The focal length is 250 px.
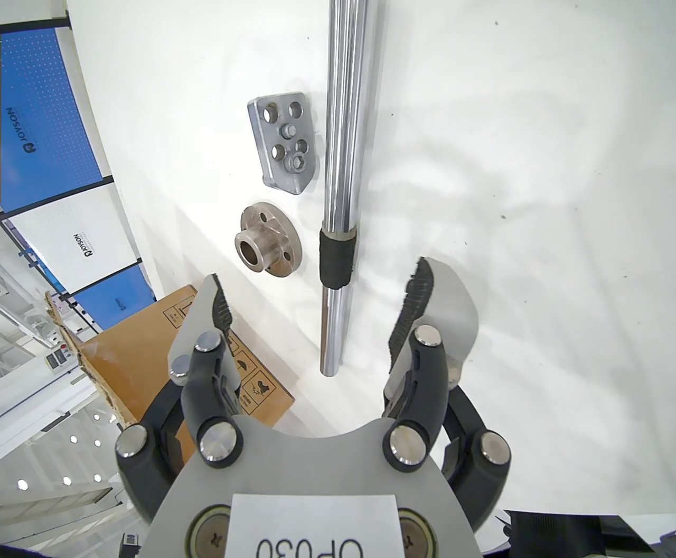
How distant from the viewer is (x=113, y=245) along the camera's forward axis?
122.53 inches

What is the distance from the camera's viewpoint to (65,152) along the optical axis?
7.049ft

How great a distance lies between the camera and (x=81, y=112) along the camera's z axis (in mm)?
2049

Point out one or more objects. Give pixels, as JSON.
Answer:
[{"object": "drilled plate", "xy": [284, 142]}, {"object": "chrome rod", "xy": [340, 159]}, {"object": "metal flange", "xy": [268, 245]}]

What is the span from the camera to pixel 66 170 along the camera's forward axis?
2249mm

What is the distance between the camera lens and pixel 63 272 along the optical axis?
2817 millimetres

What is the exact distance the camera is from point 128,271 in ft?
11.466

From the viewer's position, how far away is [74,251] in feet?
9.108
